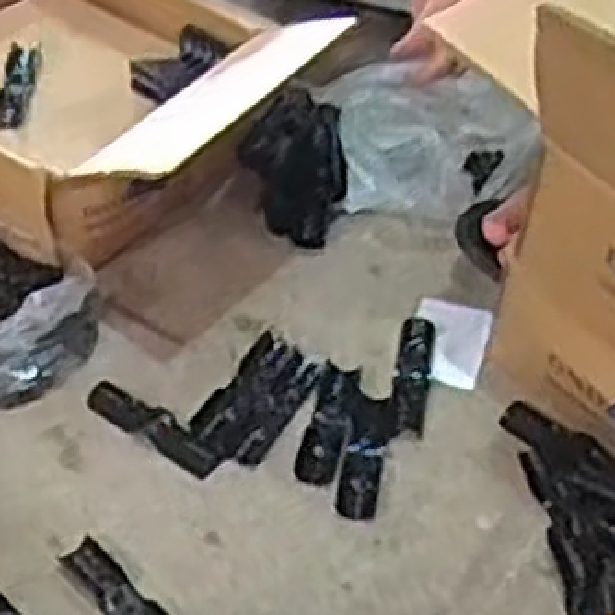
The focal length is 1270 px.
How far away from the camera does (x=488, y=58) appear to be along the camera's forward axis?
0.96 m

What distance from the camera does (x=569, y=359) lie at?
1.00 metres

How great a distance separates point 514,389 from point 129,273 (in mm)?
368

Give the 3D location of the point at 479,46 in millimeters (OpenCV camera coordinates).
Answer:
(126, -191, 975)

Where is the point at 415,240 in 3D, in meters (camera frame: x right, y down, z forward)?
(0.098, -0.061, 1.196)

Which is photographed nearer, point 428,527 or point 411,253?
point 428,527

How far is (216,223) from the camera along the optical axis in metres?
1.23

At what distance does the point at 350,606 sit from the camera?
3.084 ft

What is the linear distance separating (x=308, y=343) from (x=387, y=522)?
0.21m

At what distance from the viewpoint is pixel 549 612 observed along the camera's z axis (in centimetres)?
94.9

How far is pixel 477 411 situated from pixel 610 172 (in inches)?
10.92

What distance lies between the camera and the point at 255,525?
993 millimetres

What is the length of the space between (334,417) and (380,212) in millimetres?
249

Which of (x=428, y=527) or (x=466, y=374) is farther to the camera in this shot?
(x=466, y=374)

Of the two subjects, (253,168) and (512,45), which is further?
(253,168)

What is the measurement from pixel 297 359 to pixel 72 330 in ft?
0.65

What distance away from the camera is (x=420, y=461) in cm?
104.2

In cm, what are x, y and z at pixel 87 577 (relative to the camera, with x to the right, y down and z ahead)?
(-16.7, 20.6, 94.7)

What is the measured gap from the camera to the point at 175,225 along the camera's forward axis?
4.032ft

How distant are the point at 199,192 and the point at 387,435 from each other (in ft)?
1.11

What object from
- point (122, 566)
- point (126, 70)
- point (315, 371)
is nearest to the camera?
point (122, 566)

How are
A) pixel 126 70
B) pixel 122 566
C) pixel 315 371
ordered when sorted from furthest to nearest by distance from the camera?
pixel 126 70, pixel 315 371, pixel 122 566

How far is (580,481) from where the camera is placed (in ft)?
3.31
